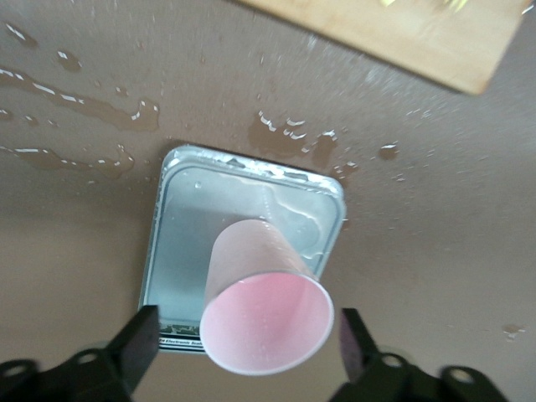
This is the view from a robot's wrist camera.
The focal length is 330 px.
Operator: After a 100 millimetres push forward along its pointing axis, is the end effector still shy of the cup at <266, 318>?
Robot: No
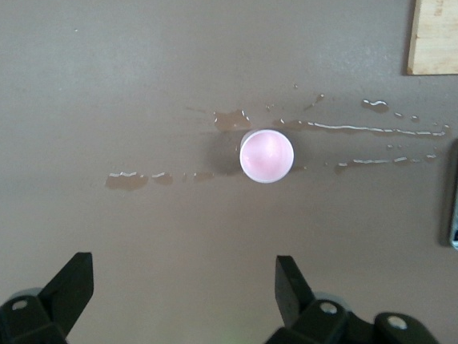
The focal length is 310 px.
Operator: After a 500 millimetres push forward along its pointing axis, is the end effector still shy of the pink cup at <277, 155>?
Robot: No
